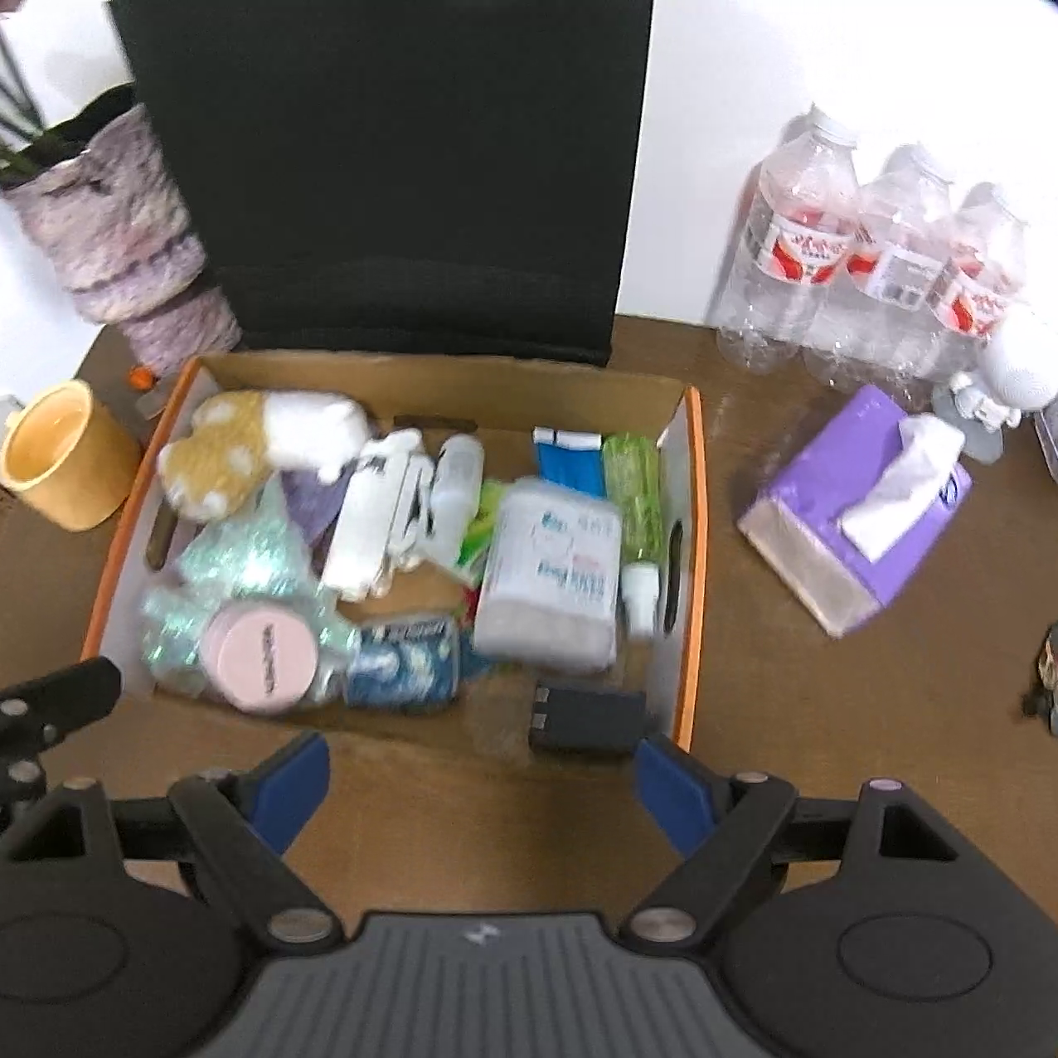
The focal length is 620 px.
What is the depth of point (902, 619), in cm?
34.3
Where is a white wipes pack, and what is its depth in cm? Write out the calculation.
Location: (551, 573)
Edge pixels: (540, 665), (573, 490)
Size in the image = √((573 − 540)² + (665 − 490)²) = 178 px
Actual size ≈ 8.7 cm
Depth = focal length × actual size / size in the image = 620 × 8.7 / 178 = 30.3 cm
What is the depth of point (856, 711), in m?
0.327
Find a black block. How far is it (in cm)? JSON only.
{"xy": [589, 718], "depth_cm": 27.9}
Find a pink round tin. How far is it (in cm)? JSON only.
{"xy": [261, 656], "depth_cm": 29.5}
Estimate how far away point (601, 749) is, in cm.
27.5
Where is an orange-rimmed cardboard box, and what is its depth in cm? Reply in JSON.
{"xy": [692, 531], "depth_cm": 30.1}
